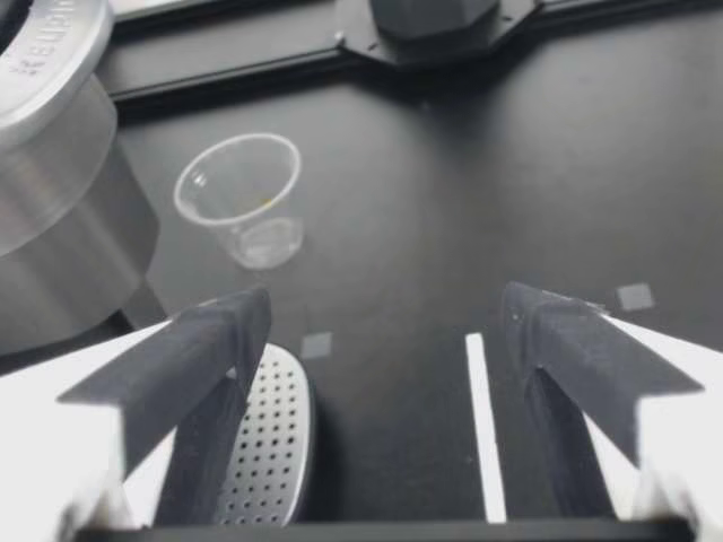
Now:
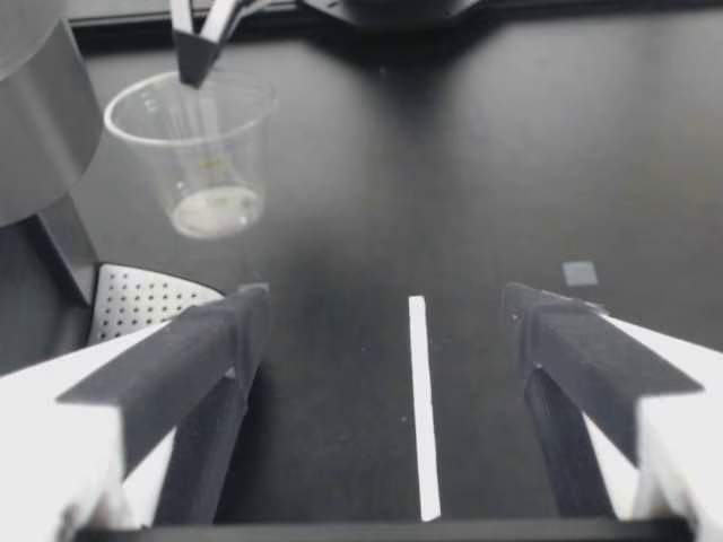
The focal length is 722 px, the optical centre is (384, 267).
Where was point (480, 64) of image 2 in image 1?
[522, 89]
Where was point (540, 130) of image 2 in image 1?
[586, 151]
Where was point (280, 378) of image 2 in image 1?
[348, 426]
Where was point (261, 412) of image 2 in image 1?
[333, 461]
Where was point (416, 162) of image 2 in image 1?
[464, 196]
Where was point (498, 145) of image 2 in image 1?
[545, 170]
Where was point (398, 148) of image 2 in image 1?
[446, 184]
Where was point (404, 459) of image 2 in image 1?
[472, 499]
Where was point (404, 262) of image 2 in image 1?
[460, 300]
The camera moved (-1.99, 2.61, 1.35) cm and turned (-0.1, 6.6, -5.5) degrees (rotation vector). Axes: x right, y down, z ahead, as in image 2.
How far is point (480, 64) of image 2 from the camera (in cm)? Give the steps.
Same point in image 1: (522, 89)
Lens distortion: small
Corrected for the turn = (522, 89) rotated by (0.1, -6.6, 5.5) degrees = (454, 100)
Disparity in y = 100 − 64 = 36 px
Pixels from centre = 100 − 267 = -167 px
Depth = (focal length × move down − pixels from centre × move ahead) / disparity = (722 × 2.61 − (-167) × 1.35) / 36 = (1884.42 − (-225.45)) / 36 = 2109.87 / 36 = 58.6 cm
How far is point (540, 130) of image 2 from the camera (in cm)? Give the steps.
Same point in image 1: (586, 151)
Lens distortion: small
Corrected for the turn = (586, 151) rotated by (0.1, -6.6, 5.5) degrees = (509, 168)
Disparity in y = 168 − 130 = 38 px
Pixels from centre = 168 − 267 = -99 px
Depth = (focal length × move down − pixels from centre × move ahead) / disparity = (722 × 2.61 − (-99) × 1.35) / 38 = (1884.42 − (-133.65)) / 38 = 2018.07 / 38 = 53.1 cm
